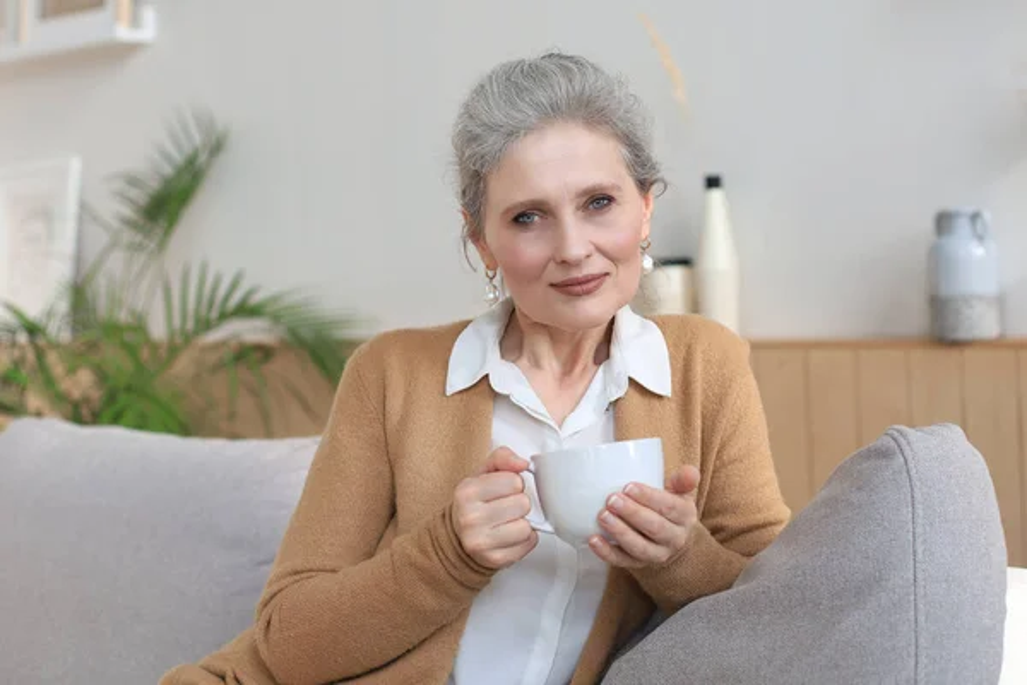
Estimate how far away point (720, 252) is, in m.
2.506
